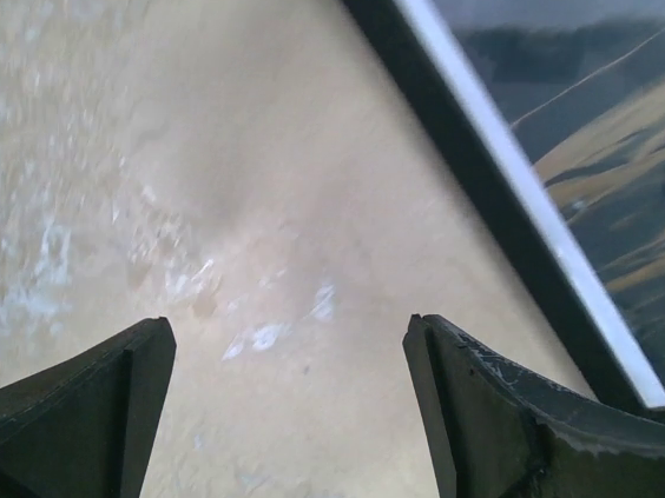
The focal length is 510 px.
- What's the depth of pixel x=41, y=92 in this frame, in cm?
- Around 21.8 cm
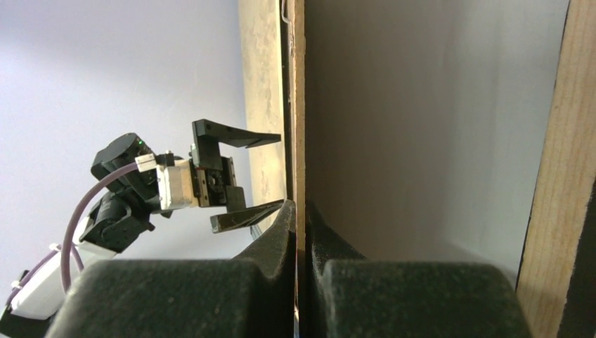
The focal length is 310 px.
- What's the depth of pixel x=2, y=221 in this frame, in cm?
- Around 71.3 cm
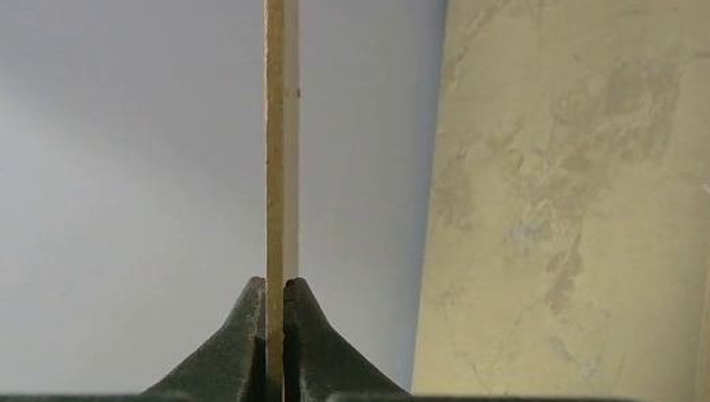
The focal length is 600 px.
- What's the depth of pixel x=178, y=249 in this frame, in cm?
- Around 74.5 cm
